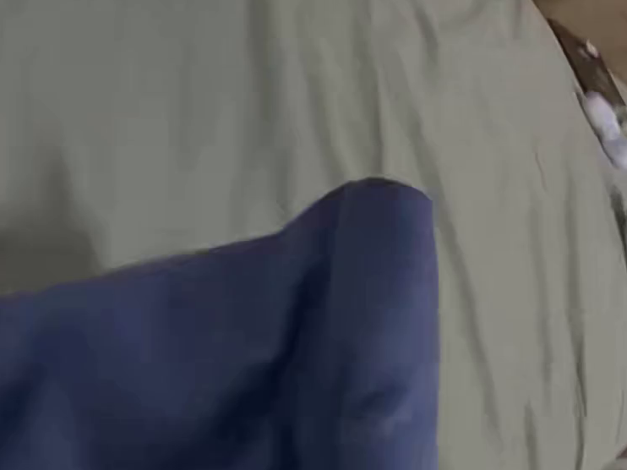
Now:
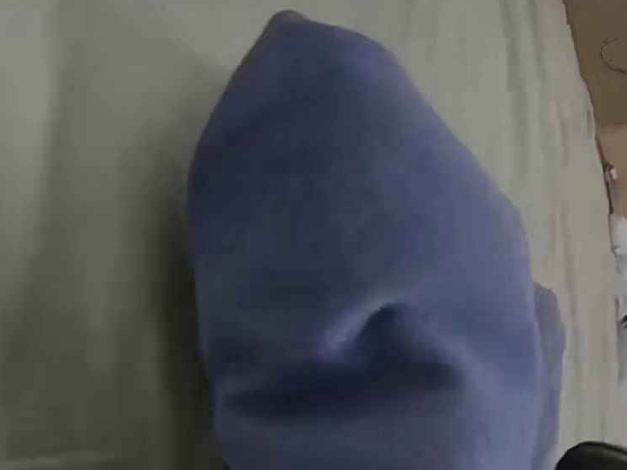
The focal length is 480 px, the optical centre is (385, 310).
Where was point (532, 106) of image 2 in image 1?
[315, 27]
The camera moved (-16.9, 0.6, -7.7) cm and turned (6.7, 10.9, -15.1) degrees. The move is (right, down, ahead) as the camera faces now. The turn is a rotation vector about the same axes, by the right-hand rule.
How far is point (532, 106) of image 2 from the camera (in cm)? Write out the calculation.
Match in image 1: (315, 27)
Lens distortion: too large to triangulate
Depth ~ 35.2 cm
